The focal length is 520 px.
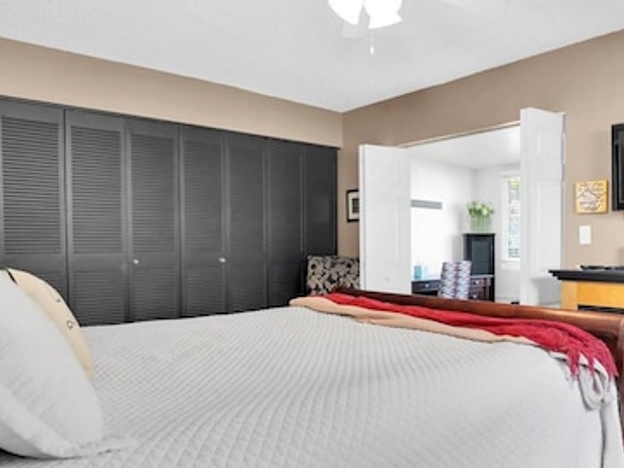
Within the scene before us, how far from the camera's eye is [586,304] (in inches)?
110

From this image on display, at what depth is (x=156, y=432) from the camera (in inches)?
39.9

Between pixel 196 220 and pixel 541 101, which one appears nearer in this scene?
pixel 541 101

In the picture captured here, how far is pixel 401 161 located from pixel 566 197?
1.74 m

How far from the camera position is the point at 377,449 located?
1.02m

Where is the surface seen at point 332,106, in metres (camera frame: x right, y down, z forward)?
(0.25, -1.29, 5.33)

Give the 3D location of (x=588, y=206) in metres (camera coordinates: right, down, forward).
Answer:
(1.84, -0.19, 3.20)

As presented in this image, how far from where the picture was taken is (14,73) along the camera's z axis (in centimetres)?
401

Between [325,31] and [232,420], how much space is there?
9.79 feet

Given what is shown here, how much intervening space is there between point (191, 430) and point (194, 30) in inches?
125

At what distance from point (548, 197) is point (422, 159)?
3.71 metres

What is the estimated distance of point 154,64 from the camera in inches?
173

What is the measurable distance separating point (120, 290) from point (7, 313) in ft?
11.6

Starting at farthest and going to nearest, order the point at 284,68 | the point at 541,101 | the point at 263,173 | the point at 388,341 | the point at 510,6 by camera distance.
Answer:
1. the point at 263,173
2. the point at 284,68
3. the point at 541,101
4. the point at 510,6
5. the point at 388,341

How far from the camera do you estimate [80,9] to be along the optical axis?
3.40 metres

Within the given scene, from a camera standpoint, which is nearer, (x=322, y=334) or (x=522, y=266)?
(x=322, y=334)

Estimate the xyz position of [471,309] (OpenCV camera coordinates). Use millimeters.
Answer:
(680, 324, 2104)

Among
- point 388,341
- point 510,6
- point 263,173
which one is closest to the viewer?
point 388,341

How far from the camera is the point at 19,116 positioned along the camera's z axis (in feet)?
13.4

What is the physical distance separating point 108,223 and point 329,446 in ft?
12.3

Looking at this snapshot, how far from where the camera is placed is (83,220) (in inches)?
168

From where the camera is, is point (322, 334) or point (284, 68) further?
point (284, 68)

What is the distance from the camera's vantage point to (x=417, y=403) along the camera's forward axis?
115 cm
